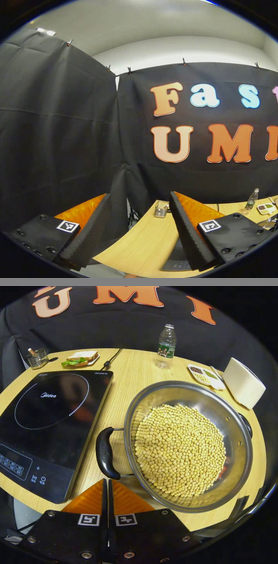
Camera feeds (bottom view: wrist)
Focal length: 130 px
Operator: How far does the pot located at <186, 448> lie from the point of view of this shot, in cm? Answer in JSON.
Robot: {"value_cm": 23.1}
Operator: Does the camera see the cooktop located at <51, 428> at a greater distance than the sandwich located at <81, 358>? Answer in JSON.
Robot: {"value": false}
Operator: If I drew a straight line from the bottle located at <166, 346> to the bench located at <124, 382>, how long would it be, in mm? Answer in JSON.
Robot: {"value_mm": 229}
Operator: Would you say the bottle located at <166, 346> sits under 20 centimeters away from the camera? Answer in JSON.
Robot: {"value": false}
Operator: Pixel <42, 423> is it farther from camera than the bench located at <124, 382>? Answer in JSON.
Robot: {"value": false}
